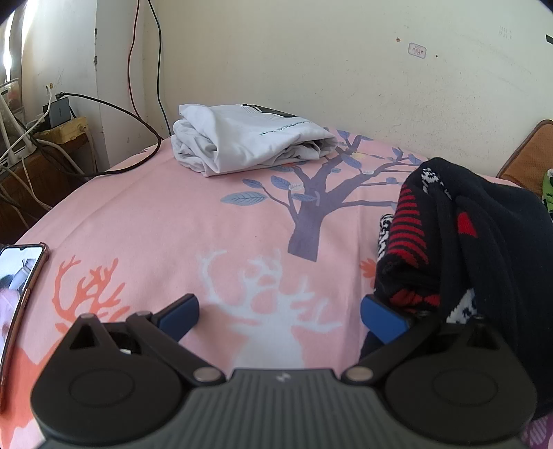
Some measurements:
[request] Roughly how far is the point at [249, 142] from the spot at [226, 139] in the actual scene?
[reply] Around 35 mm.
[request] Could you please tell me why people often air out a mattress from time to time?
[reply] Airing out a mattress helps moisture evaporate and keeps it smelling fresh.
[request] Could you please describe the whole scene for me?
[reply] A bed with a pink, tree-printed sheet fills most of the view, with a white pillow near the pale wall at the far end. A dark fabric item with red stripes is bunched up on the right, and cables and a dark-framed device are on the left. Two dark gripper fingers reach in from the bottom edge.
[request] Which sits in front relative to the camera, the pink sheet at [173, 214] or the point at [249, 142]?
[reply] The pink sheet.
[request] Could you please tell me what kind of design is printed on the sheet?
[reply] Trees with branches and leaves
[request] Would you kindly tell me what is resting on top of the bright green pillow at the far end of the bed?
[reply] The pillow is actually white, with something thin and dark on top.
